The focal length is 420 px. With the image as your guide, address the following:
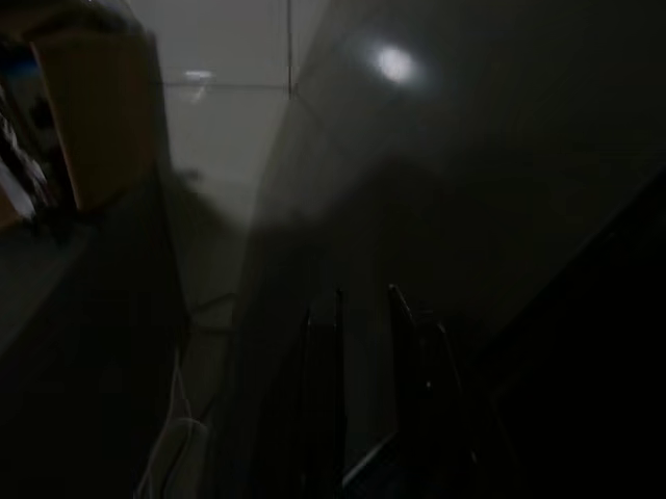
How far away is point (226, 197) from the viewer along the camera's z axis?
91.3 centimetres

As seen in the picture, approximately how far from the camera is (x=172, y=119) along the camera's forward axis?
82.4 centimetres

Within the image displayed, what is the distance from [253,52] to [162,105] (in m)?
0.21

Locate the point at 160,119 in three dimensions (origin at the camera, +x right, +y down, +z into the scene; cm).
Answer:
(-34.9, -26.6, 83.8)

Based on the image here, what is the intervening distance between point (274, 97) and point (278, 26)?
0.13 m

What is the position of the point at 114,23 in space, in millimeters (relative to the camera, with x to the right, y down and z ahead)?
(-387, -403, 730)

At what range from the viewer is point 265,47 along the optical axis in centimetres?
78.9

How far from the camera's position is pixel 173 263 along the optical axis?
958 millimetres

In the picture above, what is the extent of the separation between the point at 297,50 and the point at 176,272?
559 mm

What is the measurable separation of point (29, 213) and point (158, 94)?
36.0cm

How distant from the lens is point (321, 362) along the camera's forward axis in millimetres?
77

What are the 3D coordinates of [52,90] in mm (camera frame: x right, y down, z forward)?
(-390, -222, 571)

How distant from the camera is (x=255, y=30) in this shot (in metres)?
0.78

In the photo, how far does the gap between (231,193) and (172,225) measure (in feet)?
0.53

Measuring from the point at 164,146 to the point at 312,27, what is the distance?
1.245 feet

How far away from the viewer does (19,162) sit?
556mm

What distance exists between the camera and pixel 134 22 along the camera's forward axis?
29.72 inches

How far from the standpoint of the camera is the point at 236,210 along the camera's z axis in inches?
36.67
